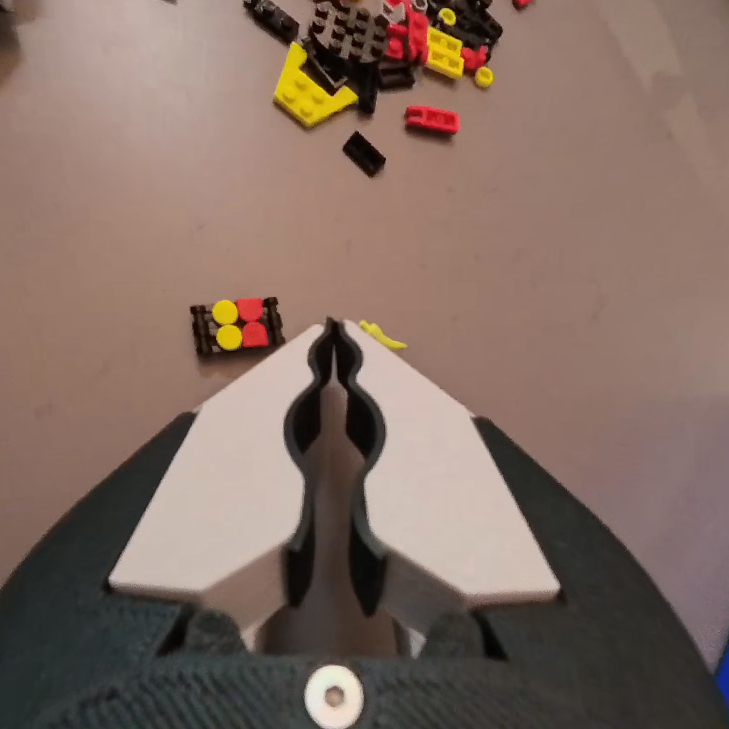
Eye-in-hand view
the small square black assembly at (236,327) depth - 6 in
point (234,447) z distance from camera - 3 in
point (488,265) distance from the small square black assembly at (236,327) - 4 in
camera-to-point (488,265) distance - 8 in
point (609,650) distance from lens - 2 in
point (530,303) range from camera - 8 in
